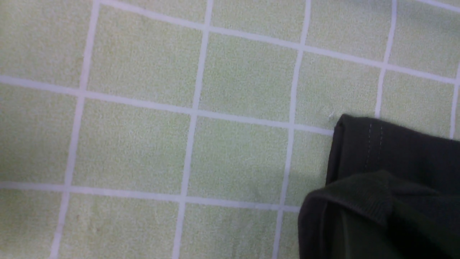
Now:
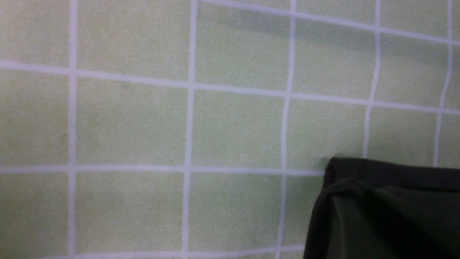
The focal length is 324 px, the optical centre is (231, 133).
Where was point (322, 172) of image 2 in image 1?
[331, 131]
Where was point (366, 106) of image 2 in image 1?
[379, 69]
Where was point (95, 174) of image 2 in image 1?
[103, 104]
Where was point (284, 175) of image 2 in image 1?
[291, 129]
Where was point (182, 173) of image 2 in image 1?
[189, 116]
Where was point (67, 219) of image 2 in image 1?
[72, 146]
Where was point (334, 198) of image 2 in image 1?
on the gripper
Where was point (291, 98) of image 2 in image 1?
[304, 52]
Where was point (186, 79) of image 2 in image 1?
[202, 21]
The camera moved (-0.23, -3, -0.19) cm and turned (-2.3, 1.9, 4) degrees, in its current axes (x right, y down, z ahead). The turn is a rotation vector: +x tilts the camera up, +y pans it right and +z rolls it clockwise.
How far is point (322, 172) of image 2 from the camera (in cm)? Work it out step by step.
In image 1: (331, 131)
Lens distortion: small
Without the rotation = (331, 131) rotated by (2.3, -1.9, -4) degrees = (319, 112)
Parallax in y = 112 - 172 = -60 px
Pixels from centre = 112 - 133 = -21 px
Depth = (focal length * move down - pixels from centre * move ahead) / parallax = (324 * (-3) - (-21) * (-0.19)) / (-60) = (-972 - 3.99) / (-60) = -975.99 / (-60) = 16.3 cm
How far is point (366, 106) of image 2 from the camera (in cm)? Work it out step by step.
In image 1: (379, 69)
Lens distortion: small
Without the rotation = (379, 69) rotated by (2.3, -1.9, -4) degrees = (362, 47)
Parallax in y = 47 - 106 = -59 px
Pixels from centre = 47 - 133 = -86 px
Depth = (focal length * move down - pixels from centre * move ahead) / parallax = (324 * (-3) - (-86) * (-0.19)) / (-59) = (-972 - 16.34) / (-59) = -988.34 / (-59) = 16.8 cm
